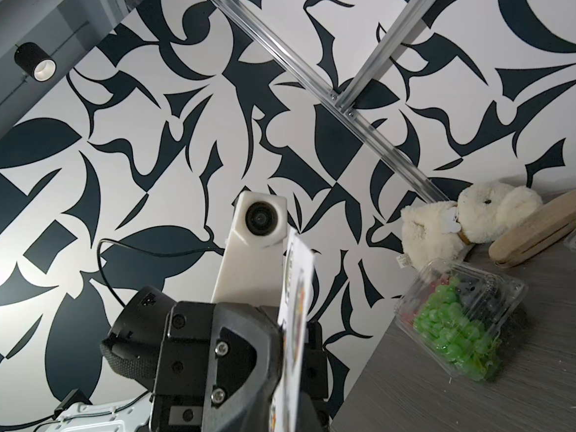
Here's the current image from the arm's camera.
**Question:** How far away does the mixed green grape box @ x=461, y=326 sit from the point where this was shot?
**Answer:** 19 inches

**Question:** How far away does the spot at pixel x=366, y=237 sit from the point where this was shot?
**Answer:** 34 inches

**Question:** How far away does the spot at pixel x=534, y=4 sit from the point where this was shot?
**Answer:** 18 inches

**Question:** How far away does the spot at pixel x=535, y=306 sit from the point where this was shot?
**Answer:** 19 inches

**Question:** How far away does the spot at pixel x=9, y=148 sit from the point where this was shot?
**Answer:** 28 inches

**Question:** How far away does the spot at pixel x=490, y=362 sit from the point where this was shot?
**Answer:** 18 inches

